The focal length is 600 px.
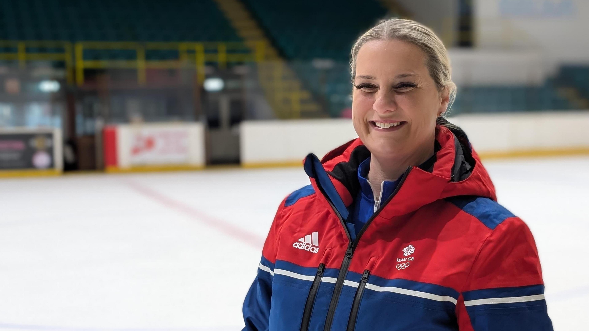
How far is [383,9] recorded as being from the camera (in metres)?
19.1

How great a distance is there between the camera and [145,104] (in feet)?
37.9

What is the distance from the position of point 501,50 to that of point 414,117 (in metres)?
15.1

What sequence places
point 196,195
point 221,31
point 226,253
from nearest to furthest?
point 226,253, point 196,195, point 221,31

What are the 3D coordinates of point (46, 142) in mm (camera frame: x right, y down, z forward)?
(-4595, -423, 11164)

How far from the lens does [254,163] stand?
11875 millimetres

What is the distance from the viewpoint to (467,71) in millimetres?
12352

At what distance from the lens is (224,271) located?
12.2 feet

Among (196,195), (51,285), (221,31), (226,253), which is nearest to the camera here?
(51,285)

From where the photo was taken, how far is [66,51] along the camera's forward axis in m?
13.6

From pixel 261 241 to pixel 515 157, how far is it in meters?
9.22

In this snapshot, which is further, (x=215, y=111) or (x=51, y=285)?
(x=215, y=111)

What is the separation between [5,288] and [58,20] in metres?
13.4

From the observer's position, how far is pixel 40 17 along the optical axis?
1545 centimetres

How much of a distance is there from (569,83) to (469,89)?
3756 millimetres

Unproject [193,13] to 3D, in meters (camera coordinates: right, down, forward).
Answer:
(-2.83, -4.28, 16.98)

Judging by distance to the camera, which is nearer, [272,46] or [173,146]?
[173,146]

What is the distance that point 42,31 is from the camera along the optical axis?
14836 mm

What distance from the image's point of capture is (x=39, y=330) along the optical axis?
2.72 metres

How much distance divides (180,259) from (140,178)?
21.6 ft

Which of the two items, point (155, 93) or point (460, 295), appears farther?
point (155, 93)

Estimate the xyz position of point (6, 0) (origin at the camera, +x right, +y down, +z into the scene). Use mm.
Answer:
(-7472, -4293, 15664)

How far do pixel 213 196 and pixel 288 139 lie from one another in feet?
15.1
